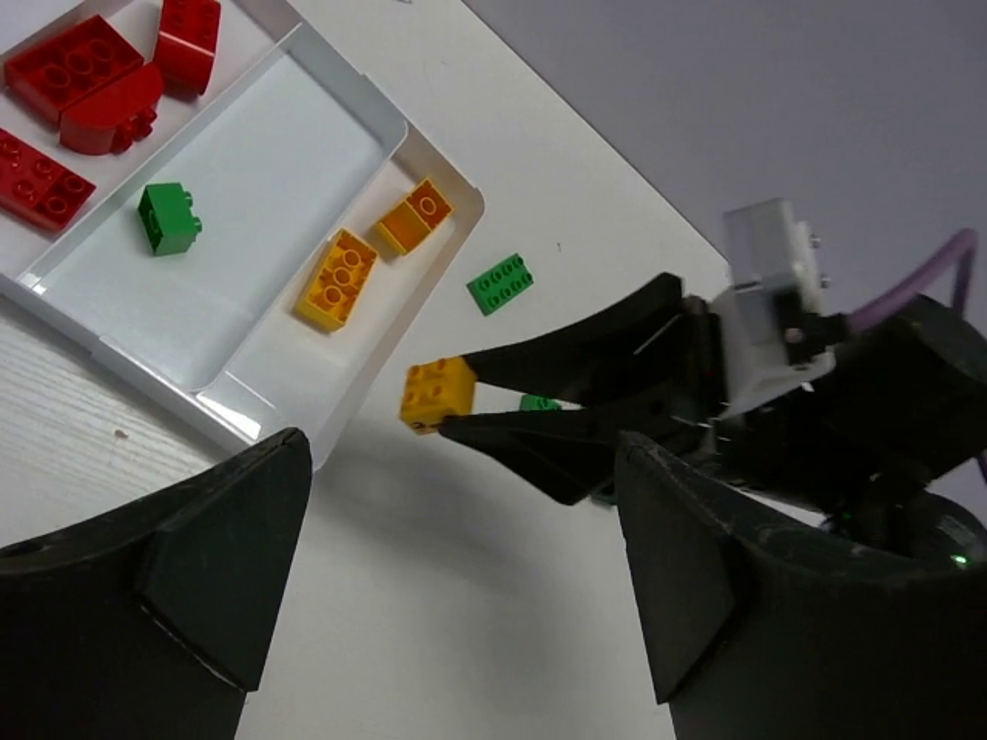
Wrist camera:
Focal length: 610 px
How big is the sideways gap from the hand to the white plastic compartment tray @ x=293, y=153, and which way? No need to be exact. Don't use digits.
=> One hundred thirty-two millimetres left.
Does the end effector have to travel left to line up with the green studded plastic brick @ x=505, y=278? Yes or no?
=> No.
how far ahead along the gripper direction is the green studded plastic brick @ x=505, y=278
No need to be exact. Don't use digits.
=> Three hundred seventeen millimetres.
